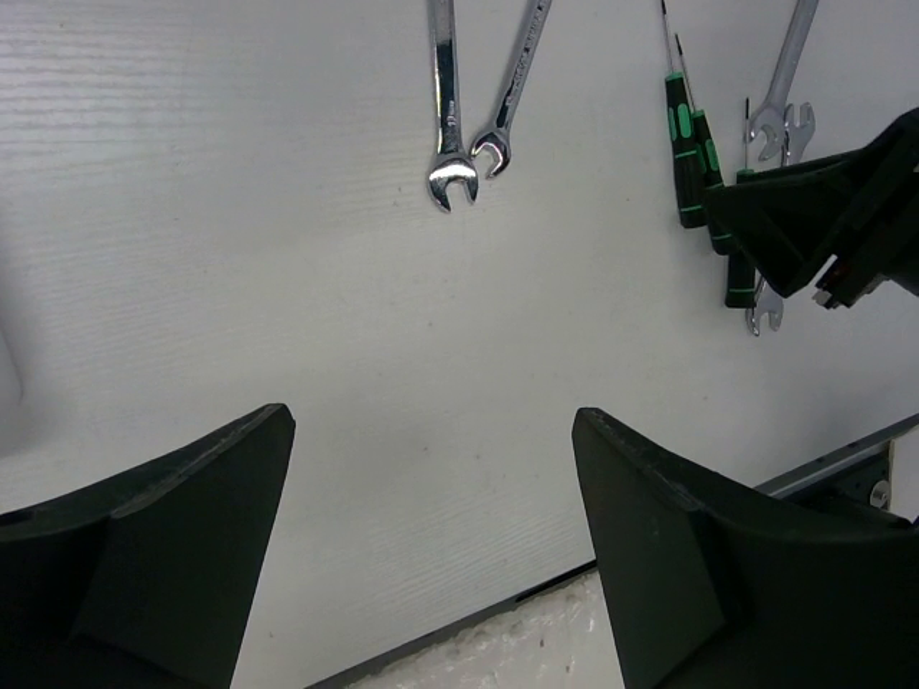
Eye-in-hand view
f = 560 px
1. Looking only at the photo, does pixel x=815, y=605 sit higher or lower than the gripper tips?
lower
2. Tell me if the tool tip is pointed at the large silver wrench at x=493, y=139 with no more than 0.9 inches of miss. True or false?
false
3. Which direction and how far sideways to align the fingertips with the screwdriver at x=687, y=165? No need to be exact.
right by 6 inches
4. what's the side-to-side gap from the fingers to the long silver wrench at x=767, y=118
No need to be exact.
right by 9 inches
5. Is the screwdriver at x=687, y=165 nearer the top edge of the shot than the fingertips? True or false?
true
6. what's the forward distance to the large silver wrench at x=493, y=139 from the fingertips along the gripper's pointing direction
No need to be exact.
8 inches
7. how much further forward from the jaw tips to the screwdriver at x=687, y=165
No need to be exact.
9 inches
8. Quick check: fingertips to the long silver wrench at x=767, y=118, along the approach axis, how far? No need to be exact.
12 inches
